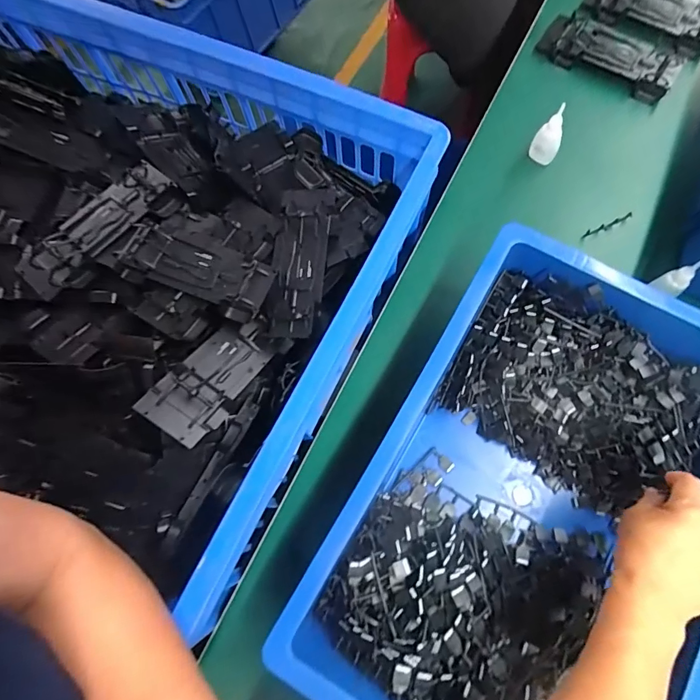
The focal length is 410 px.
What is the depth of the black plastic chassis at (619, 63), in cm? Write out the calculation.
Endpoints: (546, 28), (673, 83)
Actual size ≈ 20.1 cm
Apparent size = √((673 - 546)² + (83 - 28)²) = 138 px
Distance from the camera = focal length · actual size / apparent size = 410 · 20.1 / 138 = 59.7 cm
